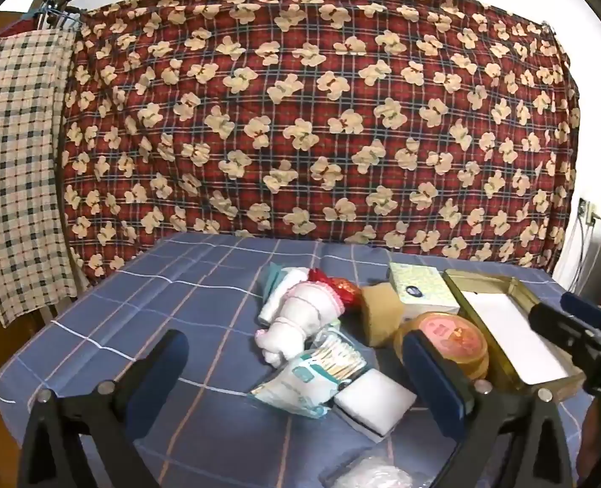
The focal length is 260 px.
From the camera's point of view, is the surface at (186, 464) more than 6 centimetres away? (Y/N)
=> Y.
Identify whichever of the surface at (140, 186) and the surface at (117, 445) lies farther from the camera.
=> The surface at (140, 186).
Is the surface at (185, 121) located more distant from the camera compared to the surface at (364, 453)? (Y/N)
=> Y.
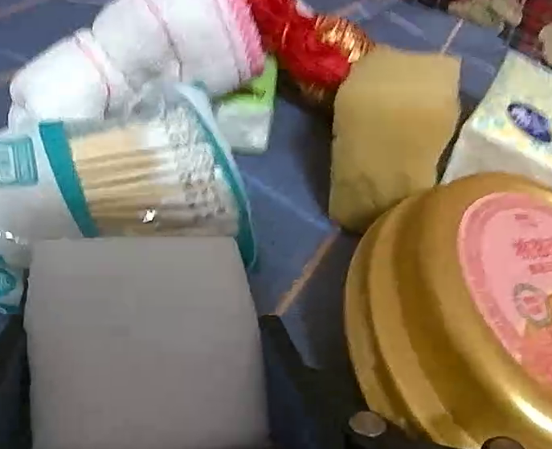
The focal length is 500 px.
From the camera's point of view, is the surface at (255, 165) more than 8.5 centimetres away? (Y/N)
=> Y.
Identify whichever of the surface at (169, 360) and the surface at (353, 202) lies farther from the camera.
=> The surface at (353, 202).
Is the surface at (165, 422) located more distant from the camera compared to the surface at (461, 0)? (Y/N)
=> N.
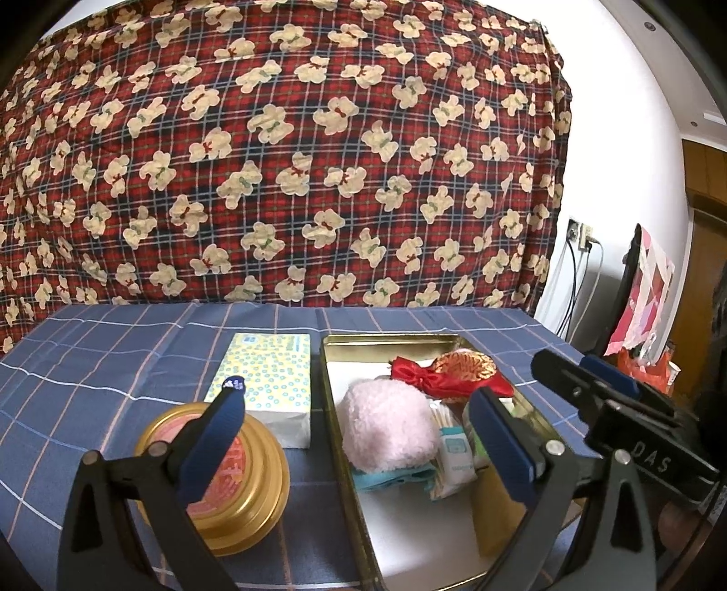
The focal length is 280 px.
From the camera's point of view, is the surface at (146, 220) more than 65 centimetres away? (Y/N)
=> N.
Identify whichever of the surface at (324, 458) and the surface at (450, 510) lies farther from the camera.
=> The surface at (324, 458).
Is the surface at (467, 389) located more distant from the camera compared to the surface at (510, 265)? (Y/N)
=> N.
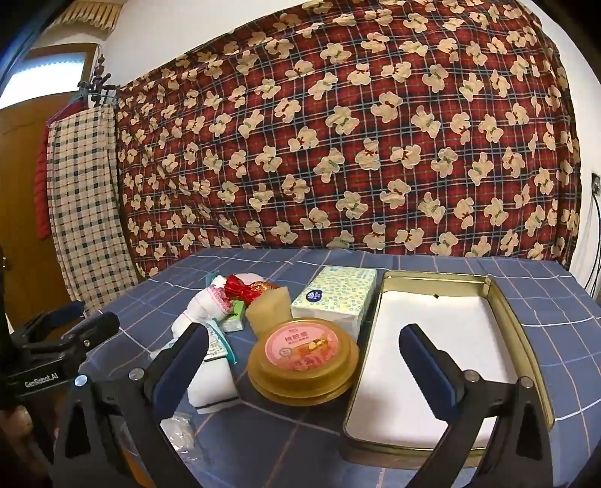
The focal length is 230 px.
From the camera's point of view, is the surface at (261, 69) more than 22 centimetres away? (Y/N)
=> Y.
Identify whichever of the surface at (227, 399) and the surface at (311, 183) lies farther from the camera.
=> The surface at (311, 183).
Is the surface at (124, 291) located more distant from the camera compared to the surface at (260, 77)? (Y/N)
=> Y.
